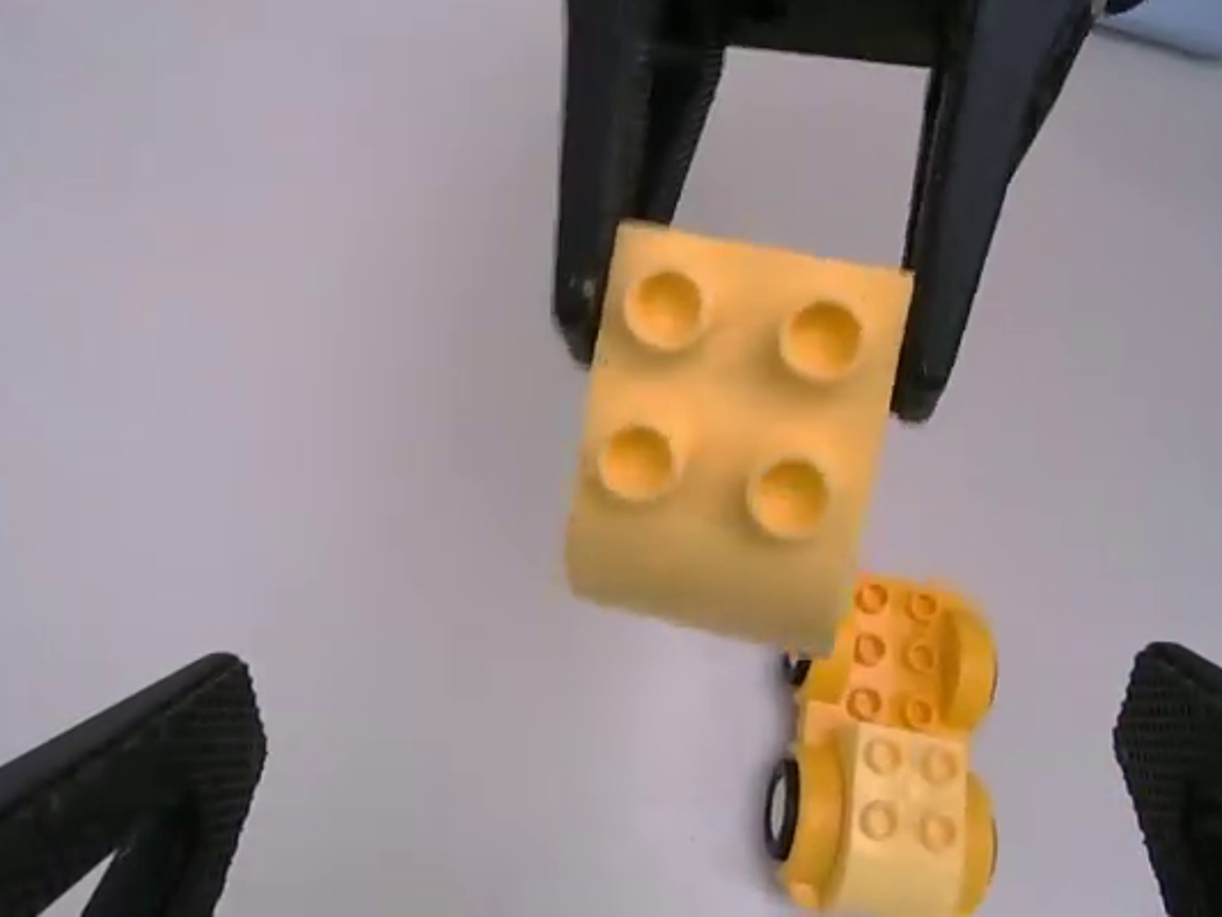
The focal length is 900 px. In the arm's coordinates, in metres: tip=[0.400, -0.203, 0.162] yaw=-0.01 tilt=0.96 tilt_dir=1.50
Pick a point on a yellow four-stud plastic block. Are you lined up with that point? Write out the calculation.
Yellow four-stud plastic block: at (739, 436)
Spot straight below the gripper: (639, 805)
Error right in the image ≈ 0.005 m
Error up in the image ≈ 0.024 m
Image right, in the arm's axes = (cos(yaw), sin(yaw)) = (cos(-0.01), sin(-0.01)) = (1.000, -0.010)
Image up, in the arm's axes = (-sin(yaw), cos(yaw)) = (0.010, 1.000)
Move = error right · image right + error up · image up = 0.005 · (1.000, -0.010) + 0.024 · (0.010, 1.000) = (0.005, 0.024) m
New position = tip + move = (0.400, -0.203) + (0.005, 0.024) = (0.405, -0.179) m
Length of the move = √(0.005² + 0.024²) = 0.025 m
Lined up (within 0.02 m)? 0.025 ≥ 0.02, so no
